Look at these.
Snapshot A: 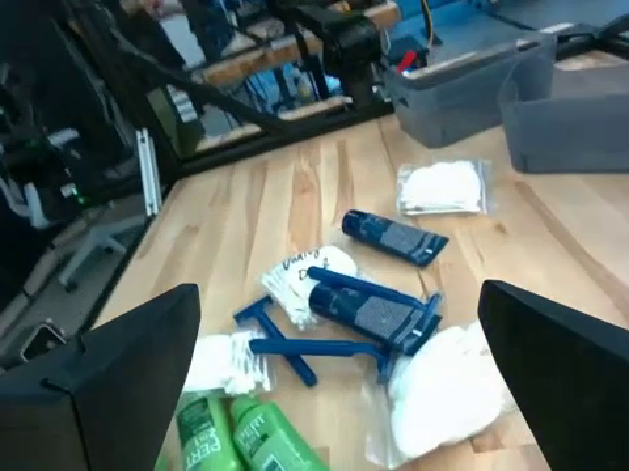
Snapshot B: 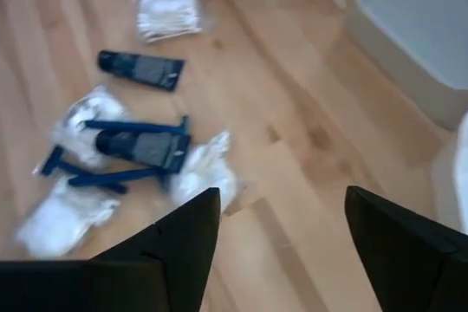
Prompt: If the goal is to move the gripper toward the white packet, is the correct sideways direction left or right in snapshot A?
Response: Right

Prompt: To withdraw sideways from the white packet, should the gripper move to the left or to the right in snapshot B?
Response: Right

